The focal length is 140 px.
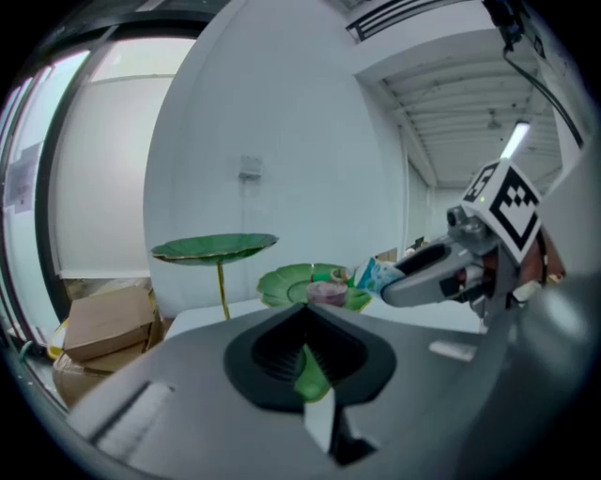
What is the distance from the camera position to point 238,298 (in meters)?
0.53

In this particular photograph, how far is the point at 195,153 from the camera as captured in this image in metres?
0.38

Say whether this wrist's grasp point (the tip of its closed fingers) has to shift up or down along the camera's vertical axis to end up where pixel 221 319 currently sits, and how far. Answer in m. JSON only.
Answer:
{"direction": "down", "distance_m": 0.200}

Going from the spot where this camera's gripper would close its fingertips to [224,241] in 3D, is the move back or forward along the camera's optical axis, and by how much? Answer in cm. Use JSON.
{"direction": "forward", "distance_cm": 13.0}

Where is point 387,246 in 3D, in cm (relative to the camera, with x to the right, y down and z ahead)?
(88.3, 11.0, 133.2)

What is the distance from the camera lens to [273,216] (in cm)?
59.3

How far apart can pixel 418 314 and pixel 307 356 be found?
1.305ft

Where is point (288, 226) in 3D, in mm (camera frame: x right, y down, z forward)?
(-60, -42, 640)

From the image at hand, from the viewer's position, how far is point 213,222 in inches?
18.01

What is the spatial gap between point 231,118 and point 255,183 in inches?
11.39

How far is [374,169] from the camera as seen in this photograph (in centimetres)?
105.0

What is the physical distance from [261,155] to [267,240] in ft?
1.59

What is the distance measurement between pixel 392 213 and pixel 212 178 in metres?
1.59

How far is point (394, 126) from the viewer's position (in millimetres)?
1399

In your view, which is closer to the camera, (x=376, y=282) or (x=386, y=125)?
(x=376, y=282)

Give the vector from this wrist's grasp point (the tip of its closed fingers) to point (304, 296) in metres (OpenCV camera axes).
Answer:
(-0.003, 0.052, 0.120)

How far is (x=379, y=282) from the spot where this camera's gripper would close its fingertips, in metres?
0.09

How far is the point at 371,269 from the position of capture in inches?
5.88

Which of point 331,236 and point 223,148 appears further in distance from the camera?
point 331,236

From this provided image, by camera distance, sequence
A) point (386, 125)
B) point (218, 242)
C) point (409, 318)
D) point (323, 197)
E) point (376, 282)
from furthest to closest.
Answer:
point (386, 125) → point (323, 197) → point (409, 318) → point (218, 242) → point (376, 282)

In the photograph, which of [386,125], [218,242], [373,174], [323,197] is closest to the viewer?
[218,242]

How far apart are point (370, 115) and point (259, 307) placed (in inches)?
65.75

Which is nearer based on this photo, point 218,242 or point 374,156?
point 218,242

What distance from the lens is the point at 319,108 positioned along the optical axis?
26.38 inches

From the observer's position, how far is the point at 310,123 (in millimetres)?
646

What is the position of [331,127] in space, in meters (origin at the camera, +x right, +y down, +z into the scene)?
(0.177, -0.657, 0.732)

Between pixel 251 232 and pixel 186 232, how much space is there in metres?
0.24
